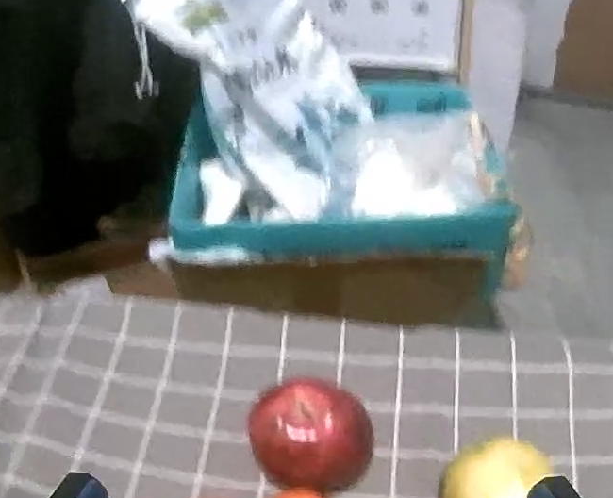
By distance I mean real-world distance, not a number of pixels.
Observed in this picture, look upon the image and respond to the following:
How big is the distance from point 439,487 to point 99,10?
611 millimetres

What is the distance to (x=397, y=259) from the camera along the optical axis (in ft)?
1.931

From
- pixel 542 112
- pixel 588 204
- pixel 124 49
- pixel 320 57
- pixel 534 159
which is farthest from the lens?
pixel 542 112

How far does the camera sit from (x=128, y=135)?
2.312 feet

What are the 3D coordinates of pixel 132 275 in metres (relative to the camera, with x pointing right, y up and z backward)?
(-0.249, -0.034, -0.809)

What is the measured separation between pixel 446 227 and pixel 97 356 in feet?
1.141

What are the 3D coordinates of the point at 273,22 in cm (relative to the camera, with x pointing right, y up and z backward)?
(-3.8, 26.4, -64.0)

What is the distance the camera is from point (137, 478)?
1.119 feet

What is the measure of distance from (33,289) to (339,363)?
2.712 ft

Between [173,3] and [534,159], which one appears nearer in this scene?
[173,3]

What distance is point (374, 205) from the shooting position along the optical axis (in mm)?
597

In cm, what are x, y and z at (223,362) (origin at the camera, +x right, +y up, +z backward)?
(-5.9, -8.0, -40.4)

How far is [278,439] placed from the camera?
0.310 m

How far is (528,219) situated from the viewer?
115.6 centimetres

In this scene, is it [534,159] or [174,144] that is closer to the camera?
[174,144]

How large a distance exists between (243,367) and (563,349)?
23.0 centimetres

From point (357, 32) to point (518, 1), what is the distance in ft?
1.526

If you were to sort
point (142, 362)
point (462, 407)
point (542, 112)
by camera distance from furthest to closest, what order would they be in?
point (542, 112) > point (142, 362) > point (462, 407)

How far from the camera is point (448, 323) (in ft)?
2.181

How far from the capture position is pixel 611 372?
0.367 metres

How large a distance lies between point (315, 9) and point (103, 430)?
599mm

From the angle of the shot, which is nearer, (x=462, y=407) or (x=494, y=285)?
(x=462, y=407)

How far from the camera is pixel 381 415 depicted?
374 millimetres
